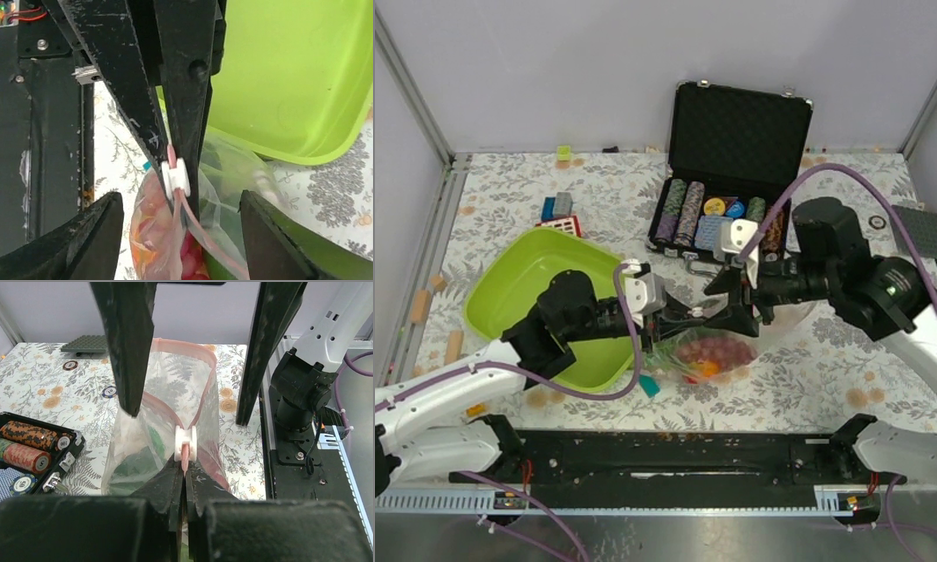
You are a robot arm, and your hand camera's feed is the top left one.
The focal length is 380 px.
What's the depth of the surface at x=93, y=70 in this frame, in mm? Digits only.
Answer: 200
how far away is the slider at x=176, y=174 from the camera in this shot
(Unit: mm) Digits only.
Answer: 165
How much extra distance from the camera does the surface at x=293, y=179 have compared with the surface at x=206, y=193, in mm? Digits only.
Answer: 265
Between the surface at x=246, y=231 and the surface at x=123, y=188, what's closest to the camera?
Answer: surface at x=246, y=231
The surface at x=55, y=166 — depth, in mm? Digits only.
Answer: 460
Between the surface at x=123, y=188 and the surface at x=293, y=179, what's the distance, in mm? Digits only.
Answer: 208
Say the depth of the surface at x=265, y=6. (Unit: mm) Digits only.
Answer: 537
